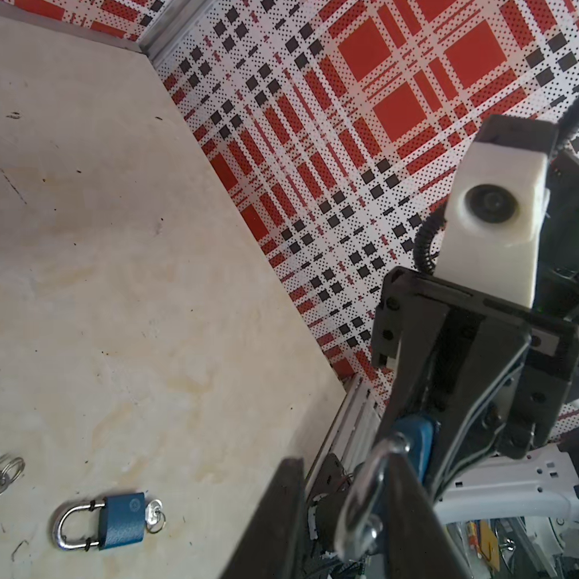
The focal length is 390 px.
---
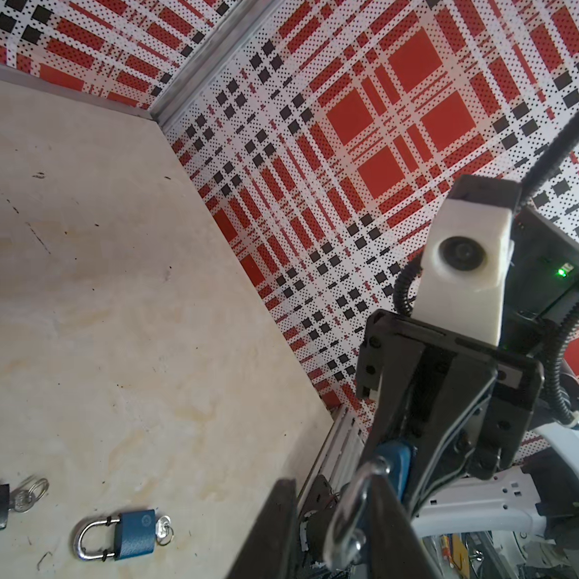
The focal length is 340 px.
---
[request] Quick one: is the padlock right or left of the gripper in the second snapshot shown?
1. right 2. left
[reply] 2. left
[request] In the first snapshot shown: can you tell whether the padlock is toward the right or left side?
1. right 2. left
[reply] 2. left
